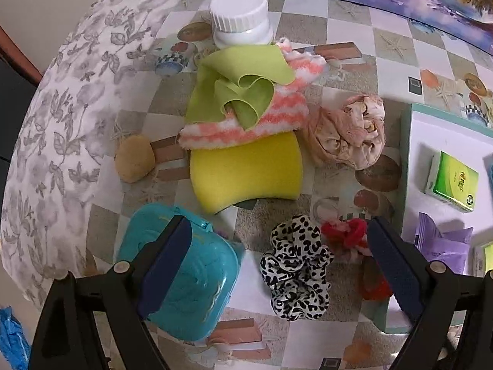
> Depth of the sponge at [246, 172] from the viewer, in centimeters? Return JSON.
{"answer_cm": 19.7}
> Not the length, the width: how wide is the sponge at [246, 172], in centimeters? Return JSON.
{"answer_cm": 4.7}
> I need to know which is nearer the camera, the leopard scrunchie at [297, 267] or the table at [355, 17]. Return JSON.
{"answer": "leopard scrunchie"}
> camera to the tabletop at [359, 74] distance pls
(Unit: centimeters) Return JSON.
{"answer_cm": 26.2}
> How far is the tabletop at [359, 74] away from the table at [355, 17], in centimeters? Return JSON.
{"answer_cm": 11.4}
